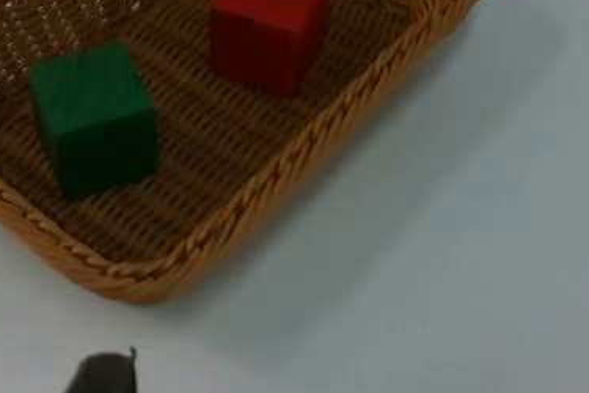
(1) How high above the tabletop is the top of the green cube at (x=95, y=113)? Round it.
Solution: 6 cm
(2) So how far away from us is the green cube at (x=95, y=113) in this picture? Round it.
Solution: 44 cm
